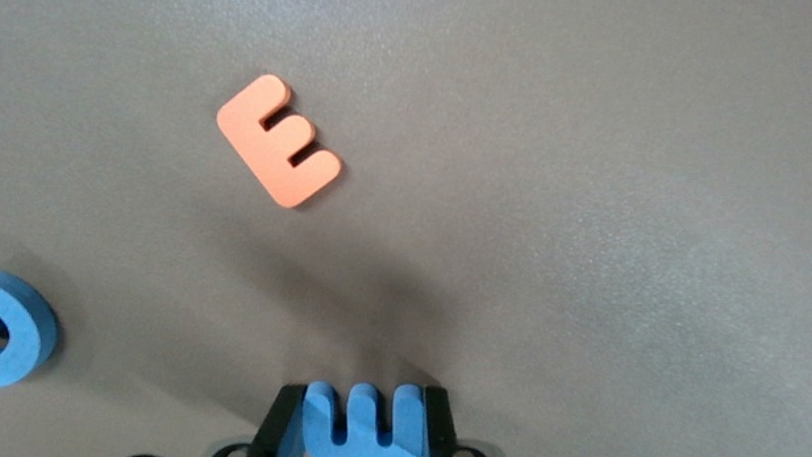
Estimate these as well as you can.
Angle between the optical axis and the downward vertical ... 12°
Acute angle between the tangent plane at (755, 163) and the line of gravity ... 90°
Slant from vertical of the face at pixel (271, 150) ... 89°
